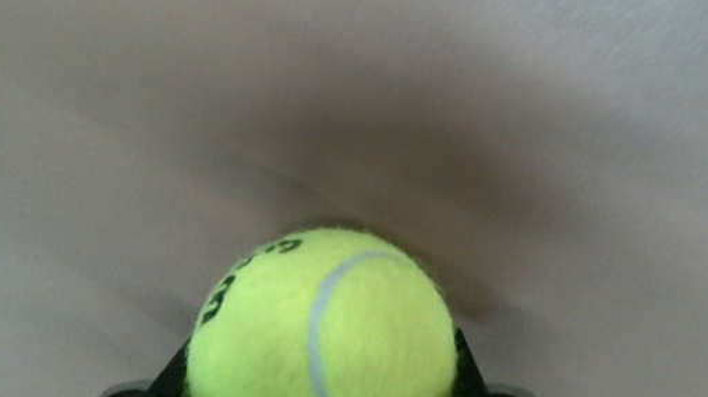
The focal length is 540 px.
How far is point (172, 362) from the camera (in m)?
0.13
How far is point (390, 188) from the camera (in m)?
0.16
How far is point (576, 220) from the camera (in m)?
0.15
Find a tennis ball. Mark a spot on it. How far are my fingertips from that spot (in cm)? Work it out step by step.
Where the fingertips would meet: at (333, 353), depth: about 16.4 cm
Tennis ball: at (319, 360), depth: about 10.6 cm
Forward = object depth - fingertip depth = 10.6 - 16.4 = -5.8 cm
Right of the fingertips: about 0.1 cm
Down from the fingertips: about -2.0 cm
Distance = sqrt(forward^2 + right^2 + down^2) = sqrt((-5.8)^2 + 0.1^2 + (-2.0)^2) = 6.1 cm
